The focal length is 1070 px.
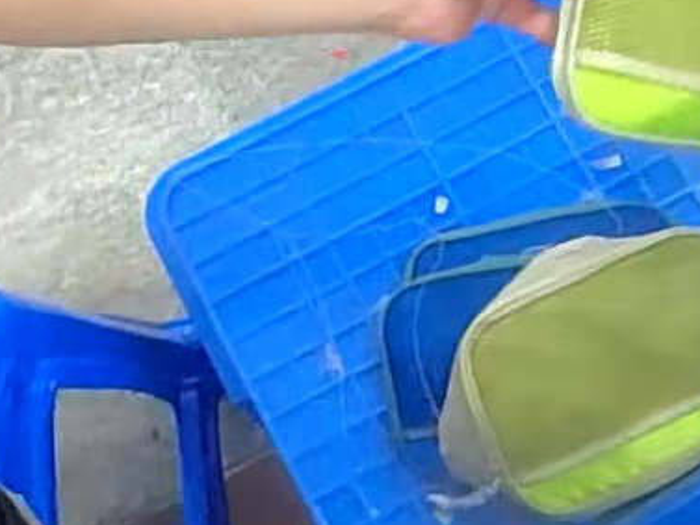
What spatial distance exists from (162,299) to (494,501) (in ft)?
1.675

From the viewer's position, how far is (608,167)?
74.5 centimetres

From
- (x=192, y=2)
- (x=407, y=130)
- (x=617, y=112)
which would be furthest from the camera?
(x=407, y=130)

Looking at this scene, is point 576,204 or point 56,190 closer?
point 576,204

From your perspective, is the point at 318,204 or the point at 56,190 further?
the point at 56,190

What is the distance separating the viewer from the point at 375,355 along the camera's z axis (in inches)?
28.45

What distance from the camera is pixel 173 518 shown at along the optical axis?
1.053 m

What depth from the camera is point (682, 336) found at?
65.4 centimetres

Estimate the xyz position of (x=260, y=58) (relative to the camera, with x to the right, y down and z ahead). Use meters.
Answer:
(-0.095, -0.219, 1.148)

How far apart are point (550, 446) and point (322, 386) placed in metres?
0.159

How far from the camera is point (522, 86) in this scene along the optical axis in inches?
29.70

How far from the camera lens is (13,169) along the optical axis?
1.118 meters

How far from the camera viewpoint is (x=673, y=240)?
660 mm

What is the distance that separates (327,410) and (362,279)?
9.2 cm

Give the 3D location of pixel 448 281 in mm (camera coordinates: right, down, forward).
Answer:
(66, 12, 715)

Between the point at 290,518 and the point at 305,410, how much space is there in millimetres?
359

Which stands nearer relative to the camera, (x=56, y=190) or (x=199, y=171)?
(x=199, y=171)

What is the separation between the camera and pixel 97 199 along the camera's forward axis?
109.8 centimetres

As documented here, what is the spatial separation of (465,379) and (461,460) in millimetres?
55

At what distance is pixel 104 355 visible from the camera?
702mm

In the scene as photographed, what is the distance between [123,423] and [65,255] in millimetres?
178

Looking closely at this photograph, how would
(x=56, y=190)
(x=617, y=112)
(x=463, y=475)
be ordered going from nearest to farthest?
(x=617, y=112), (x=463, y=475), (x=56, y=190)

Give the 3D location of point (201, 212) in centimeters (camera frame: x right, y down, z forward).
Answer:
(-10.2, -3.5, 74.9)
